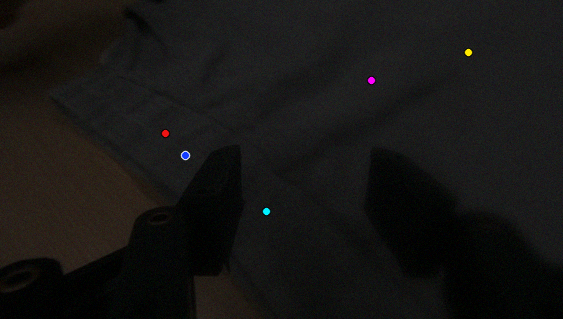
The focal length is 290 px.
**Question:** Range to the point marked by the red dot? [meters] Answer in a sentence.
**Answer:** The point marked by the red dot has a depth from the camera of 0.179 m.

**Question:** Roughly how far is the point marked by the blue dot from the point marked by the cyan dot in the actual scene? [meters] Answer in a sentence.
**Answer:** The point marked by the blue dot and the point marked by the cyan dot sit about 0.061 m from each other.

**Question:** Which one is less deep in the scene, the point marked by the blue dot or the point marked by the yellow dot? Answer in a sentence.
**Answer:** Looking at the point marked by the blue dot and the point marked by the yellow dot, the camera sits closer to the point marked by the blue dot.

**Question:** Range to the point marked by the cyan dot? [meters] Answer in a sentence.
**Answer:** From the lens, the point marked by the cyan dot is about 0.144 m away.

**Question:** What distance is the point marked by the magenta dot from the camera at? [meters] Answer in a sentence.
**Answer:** In camera coordinates, the point marked by the magenta dot has a depth of 0.190 m.

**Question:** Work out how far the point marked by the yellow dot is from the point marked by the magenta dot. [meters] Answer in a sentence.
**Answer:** The estimated distance from the point marked by the magenta dot to the point marked by the yellow dot is 0.075 m.

